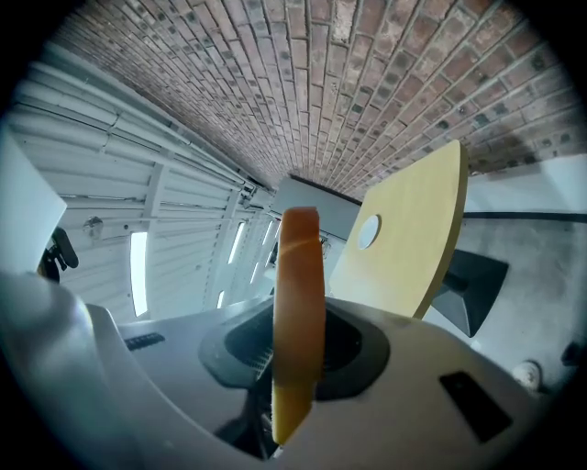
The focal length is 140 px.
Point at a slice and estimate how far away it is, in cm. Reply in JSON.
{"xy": [298, 303], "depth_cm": 6.8}
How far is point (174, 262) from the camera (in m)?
2.114
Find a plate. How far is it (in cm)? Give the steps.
Position in the image: (368, 231)
Opposite edges: (362, 249), (375, 214)
Size in the image = sqrt((375 - 362)^2 + (249 - 214)^2) = 37 px
Physical size: about 15.3 cm
Depth = focal length * physical size / size in the image = 140 * 15.3 / 37 = 57.9 cm
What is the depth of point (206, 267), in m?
3.342
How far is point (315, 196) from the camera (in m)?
1.776
